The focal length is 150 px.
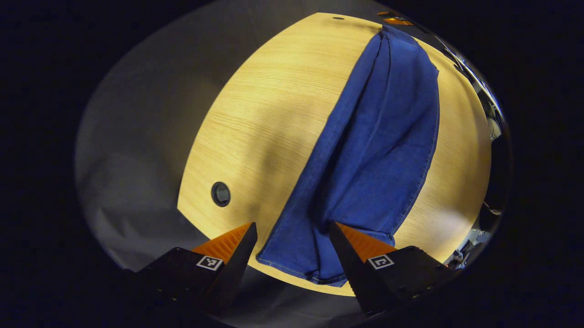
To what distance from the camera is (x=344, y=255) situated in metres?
0.097

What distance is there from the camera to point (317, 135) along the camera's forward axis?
20.2cm

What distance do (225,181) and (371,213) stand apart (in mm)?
242

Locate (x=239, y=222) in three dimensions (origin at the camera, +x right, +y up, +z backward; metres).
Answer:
(-0.090, -0.111, -0.227)

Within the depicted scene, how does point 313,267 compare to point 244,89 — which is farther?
point 244,89

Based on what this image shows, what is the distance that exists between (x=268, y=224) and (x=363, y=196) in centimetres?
15.0

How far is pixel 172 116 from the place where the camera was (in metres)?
0.237

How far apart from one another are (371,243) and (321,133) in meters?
0.167

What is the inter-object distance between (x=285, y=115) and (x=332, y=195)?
154mm

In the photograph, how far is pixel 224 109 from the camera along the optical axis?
0.860 feet

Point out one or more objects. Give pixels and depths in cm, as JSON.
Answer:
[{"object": "wooden table", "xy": [255, 118], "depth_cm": 23.6}, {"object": "jeans", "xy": [374, 150], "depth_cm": 17.5}]

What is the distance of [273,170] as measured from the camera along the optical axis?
8.54 inches

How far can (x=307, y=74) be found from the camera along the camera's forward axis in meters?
0.217

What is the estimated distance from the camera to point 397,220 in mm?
156

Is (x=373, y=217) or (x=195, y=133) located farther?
(x=195, y=133)

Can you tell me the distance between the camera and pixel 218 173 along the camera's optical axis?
0.249 m

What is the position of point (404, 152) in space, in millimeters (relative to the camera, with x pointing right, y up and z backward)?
(161, 23, -161)
